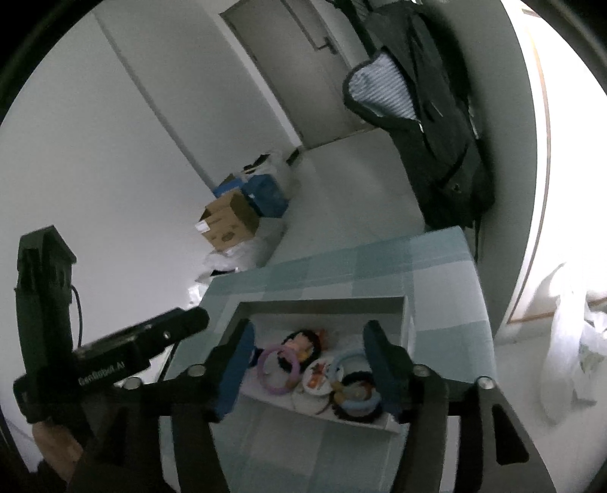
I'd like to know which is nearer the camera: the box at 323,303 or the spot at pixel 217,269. The box at 323,303 is the nearer one.
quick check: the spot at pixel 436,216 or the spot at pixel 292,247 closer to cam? It's the spot at pixel 436,216.
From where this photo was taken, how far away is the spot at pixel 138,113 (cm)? Looks like 82.2 centimetres.
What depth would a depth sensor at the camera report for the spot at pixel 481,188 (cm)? Approximately 31.9 centimetres.
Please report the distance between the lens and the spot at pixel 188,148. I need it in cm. Depth: 117.7 centimetres.
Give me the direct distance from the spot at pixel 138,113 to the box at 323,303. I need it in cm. roughly 142.1 centimetres
